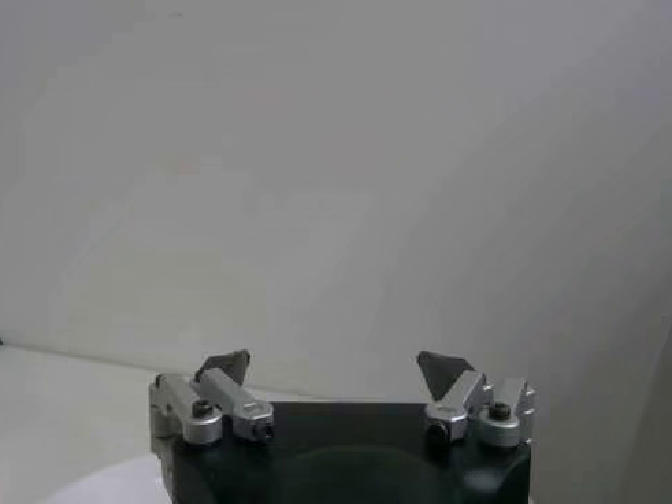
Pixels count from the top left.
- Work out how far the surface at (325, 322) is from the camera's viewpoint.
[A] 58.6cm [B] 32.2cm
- A
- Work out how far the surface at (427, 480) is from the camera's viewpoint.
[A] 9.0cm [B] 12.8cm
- B
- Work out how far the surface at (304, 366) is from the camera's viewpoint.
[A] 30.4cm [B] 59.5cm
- B
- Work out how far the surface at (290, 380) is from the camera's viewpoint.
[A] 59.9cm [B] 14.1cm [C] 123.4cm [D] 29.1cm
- A
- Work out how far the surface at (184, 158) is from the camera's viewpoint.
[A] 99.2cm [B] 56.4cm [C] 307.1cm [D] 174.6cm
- B
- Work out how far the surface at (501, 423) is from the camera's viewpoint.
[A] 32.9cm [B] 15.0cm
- B
